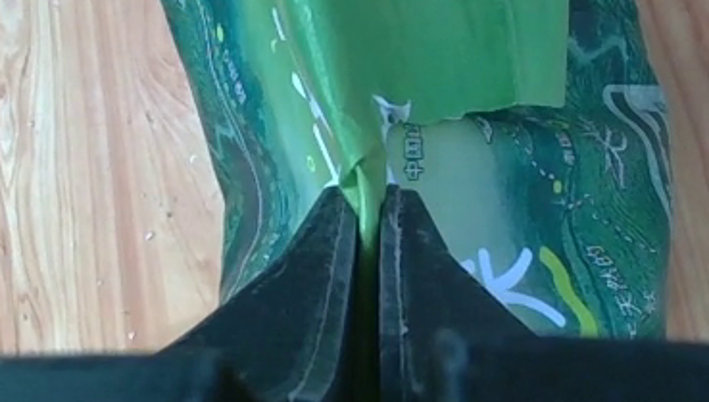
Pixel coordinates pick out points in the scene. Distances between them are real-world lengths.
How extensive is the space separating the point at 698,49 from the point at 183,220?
21.2 centimetres

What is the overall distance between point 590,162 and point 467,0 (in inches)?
2.09

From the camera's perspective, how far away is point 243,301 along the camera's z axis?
95 millimetres

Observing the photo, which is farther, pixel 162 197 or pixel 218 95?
pixel 162 197

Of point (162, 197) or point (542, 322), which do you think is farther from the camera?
point (162, 197)

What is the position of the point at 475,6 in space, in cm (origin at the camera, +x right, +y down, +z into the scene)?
(2.4, -3.9, 16.1)

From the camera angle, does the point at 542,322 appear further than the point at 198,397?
Yes

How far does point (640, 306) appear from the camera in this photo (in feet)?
0.589

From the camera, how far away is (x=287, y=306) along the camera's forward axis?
0.093 meters

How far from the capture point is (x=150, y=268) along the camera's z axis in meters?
0.346

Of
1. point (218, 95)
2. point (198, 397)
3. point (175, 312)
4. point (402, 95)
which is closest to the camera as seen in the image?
point (198, 397)

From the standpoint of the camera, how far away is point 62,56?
1.198 ft

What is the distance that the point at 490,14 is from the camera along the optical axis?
162mm

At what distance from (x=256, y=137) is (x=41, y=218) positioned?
0.197m

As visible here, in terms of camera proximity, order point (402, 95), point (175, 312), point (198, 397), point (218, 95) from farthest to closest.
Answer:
point (175, 312) → point (218, 95) → point (402, 95) → point (198, 397)

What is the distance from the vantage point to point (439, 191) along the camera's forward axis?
0.532 feet

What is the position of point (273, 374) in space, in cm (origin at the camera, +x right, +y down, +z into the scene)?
(-0.7, 1.5, 7.4)

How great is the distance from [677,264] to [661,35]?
0.274 feet

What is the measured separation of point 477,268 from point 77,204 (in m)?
0.240

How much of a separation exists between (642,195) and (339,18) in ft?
0.341

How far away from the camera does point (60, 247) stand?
1.174ft

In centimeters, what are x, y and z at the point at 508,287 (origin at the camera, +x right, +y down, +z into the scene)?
(3.1, 1.7, 16.5)

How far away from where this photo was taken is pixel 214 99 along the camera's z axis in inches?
8.93
